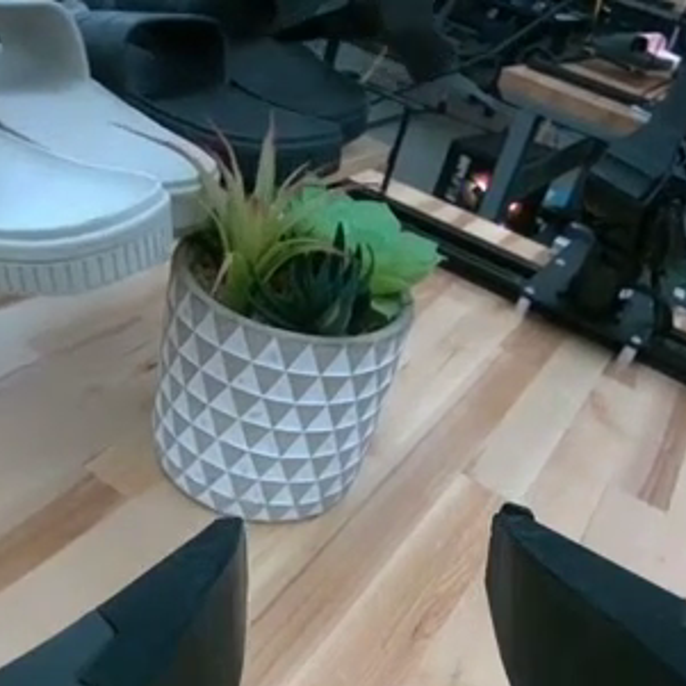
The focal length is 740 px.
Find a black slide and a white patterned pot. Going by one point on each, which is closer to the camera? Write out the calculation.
Black slide: at (158, 53), depth ≈ 42.8 cm
White patterned pot: at (270, 395), depth ≈ 36.8 cm
Comparison: 36.8 < 42.8
Closer to the camera: white patterned pot
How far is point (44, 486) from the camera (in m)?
0.407
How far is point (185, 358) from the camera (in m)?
0.380
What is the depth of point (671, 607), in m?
0.074
